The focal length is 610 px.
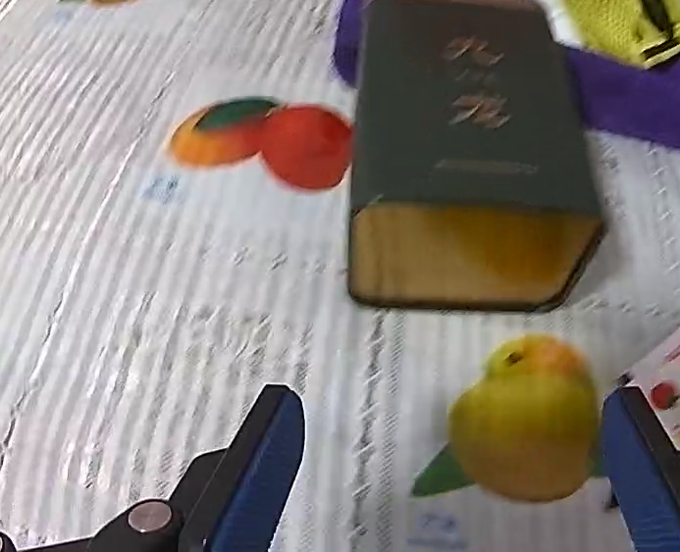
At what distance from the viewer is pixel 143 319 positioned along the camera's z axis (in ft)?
0.71

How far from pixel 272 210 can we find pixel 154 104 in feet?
0.30

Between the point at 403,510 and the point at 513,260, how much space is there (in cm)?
8.8

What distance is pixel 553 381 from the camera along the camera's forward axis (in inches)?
8.00

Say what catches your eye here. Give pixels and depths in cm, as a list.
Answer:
- fruit-printed tablecloth (69,201): 24.6 cm

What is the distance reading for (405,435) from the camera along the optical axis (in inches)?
7.62

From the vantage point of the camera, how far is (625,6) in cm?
25.1

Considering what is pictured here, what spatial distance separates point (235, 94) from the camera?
28.1 centimetres

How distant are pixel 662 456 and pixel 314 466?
12.3 centimetres

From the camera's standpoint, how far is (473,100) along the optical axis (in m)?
0.19

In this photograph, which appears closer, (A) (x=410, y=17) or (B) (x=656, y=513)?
(B) (x=656, y=513)

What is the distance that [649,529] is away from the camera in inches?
3.19

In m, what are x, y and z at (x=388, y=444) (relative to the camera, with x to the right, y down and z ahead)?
(0.014, 0.055, 0.192)

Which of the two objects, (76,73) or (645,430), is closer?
(645,430)

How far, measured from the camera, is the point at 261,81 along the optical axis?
28.6cm

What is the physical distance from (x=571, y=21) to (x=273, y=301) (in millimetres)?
199

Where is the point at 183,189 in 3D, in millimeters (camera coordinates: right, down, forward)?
(-67, -35, 249)

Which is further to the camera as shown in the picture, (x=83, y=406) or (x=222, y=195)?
(x=222, y=195)
